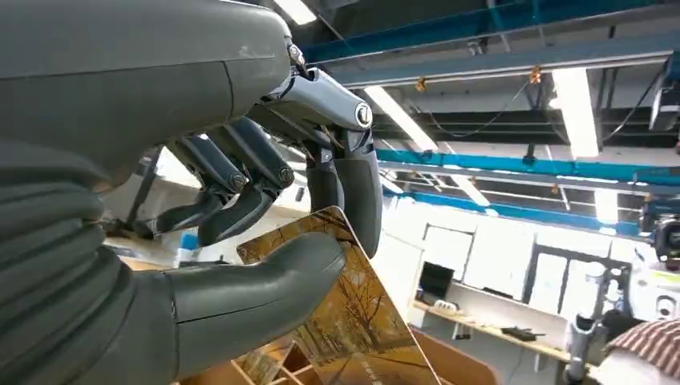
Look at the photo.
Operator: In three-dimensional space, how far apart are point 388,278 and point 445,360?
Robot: 0.34 meters
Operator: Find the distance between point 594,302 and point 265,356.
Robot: 1.87 meters
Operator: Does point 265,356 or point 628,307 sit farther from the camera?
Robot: point 628,307
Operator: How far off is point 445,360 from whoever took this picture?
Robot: 0.25 meters
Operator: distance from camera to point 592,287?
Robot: 1.65 meters
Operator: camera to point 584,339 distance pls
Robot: 1.54 meters
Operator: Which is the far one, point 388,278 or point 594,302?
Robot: point 594,302
